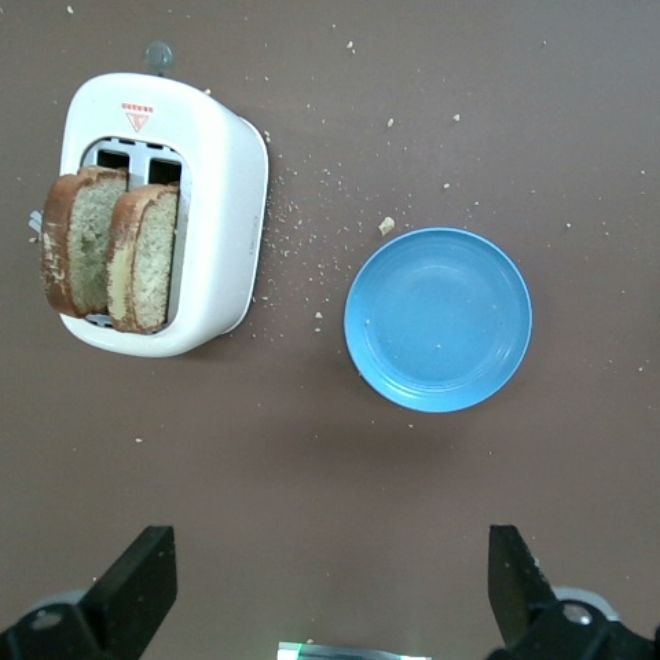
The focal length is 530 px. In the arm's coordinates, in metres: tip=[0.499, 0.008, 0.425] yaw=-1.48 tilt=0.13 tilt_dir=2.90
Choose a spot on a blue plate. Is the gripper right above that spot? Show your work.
Blue plate: at (437, 319)
Where the gripper would land: (375, 310)
Gap right in the image ≈ 0.068 m
Gap up in the image ≈ -0.011 m
Image right, in the arm's axes = (cos(yaw), sin(yaw)) = (cos(-1.48), sin(-1.48)) = (0.091, -0.996)
Image up, in the arm's axes = (-sin(yaw), cos(yaw)) = (0.996, 0.091)
Move = gap right * image right + gap up * image up = 0.068 * (0.091, -0.996) + (-0.011) * (0.996, 0.091) = (-0.005, -0.069) m
Target = tip + move = (0.499, 0.008) + (-0.005, -0.069) = (0.494, -0.061) m
Length of the move = sqrt((-0.005)^2 + (-0.069)^2) = 0.069 m
Lined up (within 0.02 m)? 0.069 >= 0.02, so no
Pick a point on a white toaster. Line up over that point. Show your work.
White toaster: at (219, 179)
Where the gripper would land: (375, 310)
Gap right in the image ≈ -0.117 m
Gap up in the image ≈ 0.130 m
Image right, in the arm's axes = (cos(yaw), sin(yaw)) = (cos(-1.48), sin(-1.48)) = (0.091, -0.996)
Image up, in the arm's axes = (-sin(yaw), cos(yaw)) = (0.996, 0.091)
Move = gap right * image right + gap up * image up = -0.117 * (0.091, -0.996) + 0.130 * (0.996, 0.091) = (0.119, 0.128) m
Target = tip + move = (0.499, 0.008) + (0.119, 0.128) = (0.618, 0.136) m
Length of the move = sqrt(0.119^2 + 0.128^2) = 0.175 m
Lined up already (within 0.02 m)? 0.175 >= 0.02, so no
